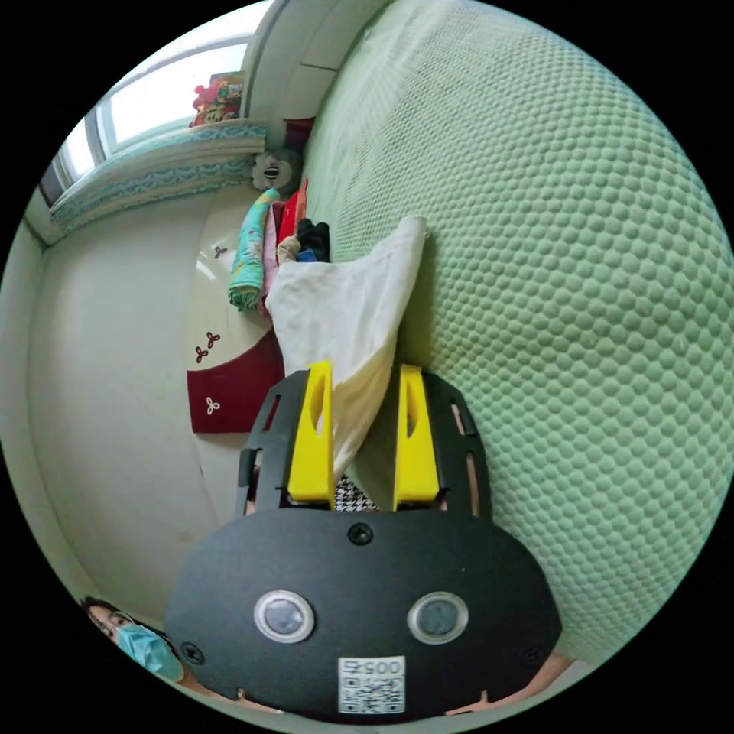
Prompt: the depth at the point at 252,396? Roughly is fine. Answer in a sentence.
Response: The point at 252,396 has a depth from the camera of 93 centimetres.

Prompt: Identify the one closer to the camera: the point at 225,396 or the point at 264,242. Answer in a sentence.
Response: Between the point at 225,396 and the point at 264,242, the one more in the foreground is the point at 264,242.

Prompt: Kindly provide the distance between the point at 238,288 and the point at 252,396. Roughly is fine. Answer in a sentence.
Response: The segment joining the point at 238,288 and the point at 252,396 has a length of 49 centimetres.

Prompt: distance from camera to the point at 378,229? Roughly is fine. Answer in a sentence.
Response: Looking through the camera, the point at 378,229 is about 17 centimetres away.

